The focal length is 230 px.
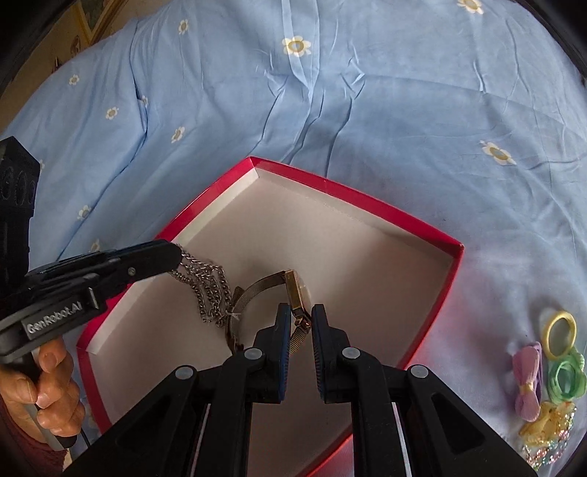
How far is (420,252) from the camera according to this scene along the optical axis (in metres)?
0.139

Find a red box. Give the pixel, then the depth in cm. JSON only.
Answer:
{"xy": [378, 209], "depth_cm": 15.2}

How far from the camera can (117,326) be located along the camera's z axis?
16.8 centimetres

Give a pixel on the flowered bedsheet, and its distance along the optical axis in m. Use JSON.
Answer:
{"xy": [367, 92], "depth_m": 0.256}

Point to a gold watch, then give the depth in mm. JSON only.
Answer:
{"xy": [299, 294], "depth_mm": 125}

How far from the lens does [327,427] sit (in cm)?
9.7

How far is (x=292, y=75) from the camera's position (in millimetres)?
280

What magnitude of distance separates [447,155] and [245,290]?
22.9 cm

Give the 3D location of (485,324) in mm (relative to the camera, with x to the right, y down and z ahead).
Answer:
(120, 47, 103)

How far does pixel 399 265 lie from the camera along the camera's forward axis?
0.465ft

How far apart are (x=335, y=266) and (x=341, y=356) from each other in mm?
85

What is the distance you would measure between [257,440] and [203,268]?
5.38 inches

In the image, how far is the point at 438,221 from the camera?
0.478 feet

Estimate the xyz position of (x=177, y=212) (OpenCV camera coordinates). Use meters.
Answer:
(-0.138, -0.044, 0.229)

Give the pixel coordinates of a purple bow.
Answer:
(528,382)

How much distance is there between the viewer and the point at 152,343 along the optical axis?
152 millimetres

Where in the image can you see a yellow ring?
(560, 334)

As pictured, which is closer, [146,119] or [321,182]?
[321,182]

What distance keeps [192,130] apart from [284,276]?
0.433 meters

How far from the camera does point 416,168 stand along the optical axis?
17.6 cm

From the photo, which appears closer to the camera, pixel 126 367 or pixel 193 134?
pixel 126 367

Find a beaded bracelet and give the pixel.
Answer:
(547, 437)

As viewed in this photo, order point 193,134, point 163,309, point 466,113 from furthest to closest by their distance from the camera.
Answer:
1. point 193,134
2. point 466,113
3. point 163,309
